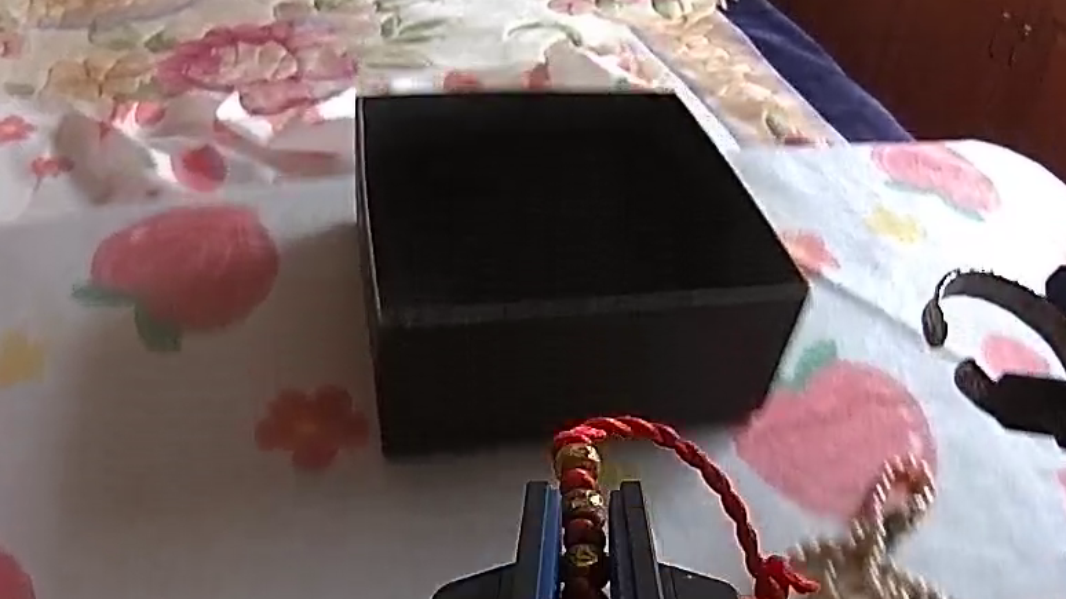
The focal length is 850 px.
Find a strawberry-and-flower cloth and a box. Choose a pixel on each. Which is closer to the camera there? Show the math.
Strawberry-and-flower cloth: pixel (39, 489), depth ≈ 21.3 cm
Box: pixel (559, 259), depth ≈ 32.5 cm
Depths: 21.3 < 32.5
Closer: strawberry-and-flower cloth
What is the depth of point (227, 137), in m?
0.817
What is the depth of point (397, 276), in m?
0.306
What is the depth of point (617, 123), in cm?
33.2
